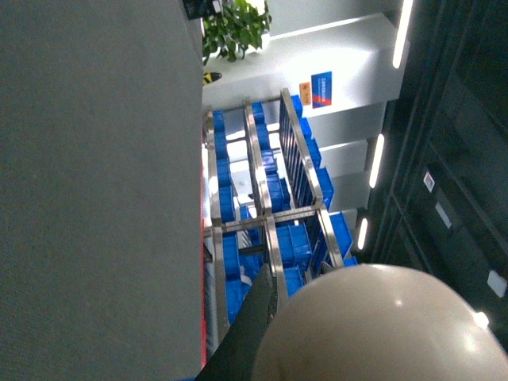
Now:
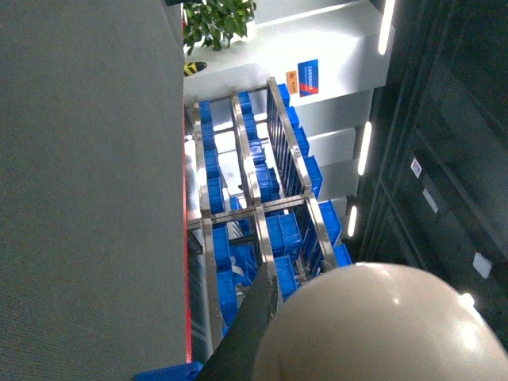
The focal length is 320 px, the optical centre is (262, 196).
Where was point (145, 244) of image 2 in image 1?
[166, 253]
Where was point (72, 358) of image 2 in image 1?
[100, 366]
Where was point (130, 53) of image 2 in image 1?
[156, 67]
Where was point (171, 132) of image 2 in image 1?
[190, 142]
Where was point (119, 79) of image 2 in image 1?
[146, 92]
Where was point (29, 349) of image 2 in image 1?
[64, 357]
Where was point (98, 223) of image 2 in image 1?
[125, 233]
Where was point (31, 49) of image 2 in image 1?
[72, 66]
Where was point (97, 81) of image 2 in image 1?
[127, 95]
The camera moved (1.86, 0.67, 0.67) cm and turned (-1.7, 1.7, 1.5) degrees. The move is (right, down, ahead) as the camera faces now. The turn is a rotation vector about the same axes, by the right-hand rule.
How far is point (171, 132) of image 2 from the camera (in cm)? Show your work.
Same point in image 1: (190, 142)
Lens distortion: small
With the camera's turn undone = (190, 142) rotated by (1.7, -1.7, -1.5) degrees = (178, 134)
Shift in x = 178 − 171 = 7 px, too small to triangulate
Depth by eye ≈ 84.9 cm
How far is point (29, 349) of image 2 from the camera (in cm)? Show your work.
Same point in image 1: (64, 357)
Lens distortion: small
With the camera's turn undone = (64, 357) rotated by (1.7, -1.7, -1.5) degrees = (58, 353)
Shift in x = 58 − 29 = 29 px
Pixels from centre = 58 − 262 = -204 px
Depth = (focal length × move right − pixels from centre × move ahead) / shift = (320 × 1.86 − (-204) × 0.67) / 29 = (595.2 − (-136.68)) / 29 = 731.88 / 29 = 25.2 cm
